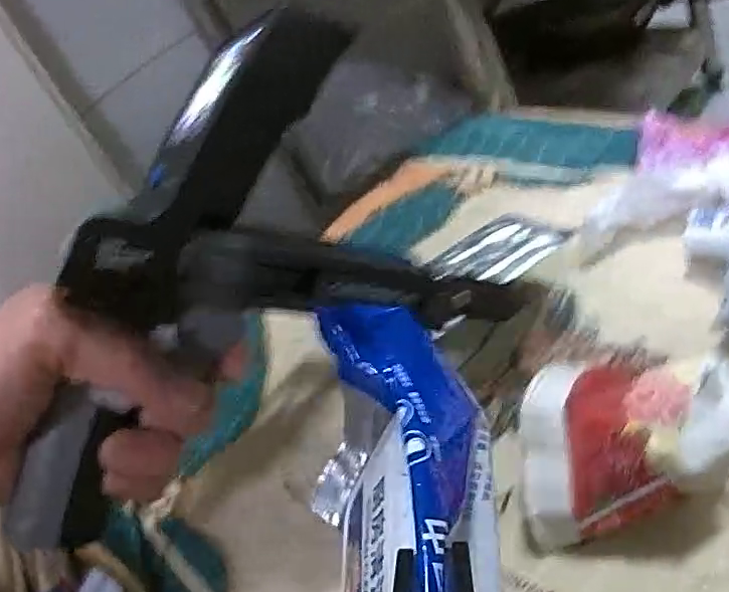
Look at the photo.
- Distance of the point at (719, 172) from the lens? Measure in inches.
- The point at (719, 172) sits about 11.0 in away.
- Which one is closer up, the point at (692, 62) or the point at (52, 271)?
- That would be the point at (52, 271).
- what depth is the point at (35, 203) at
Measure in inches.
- It's about 23.9 in away.
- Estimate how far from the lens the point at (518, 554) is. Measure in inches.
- Estimated at 7.9 in.
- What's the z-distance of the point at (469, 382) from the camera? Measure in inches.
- Its depth is about 10.8 in.
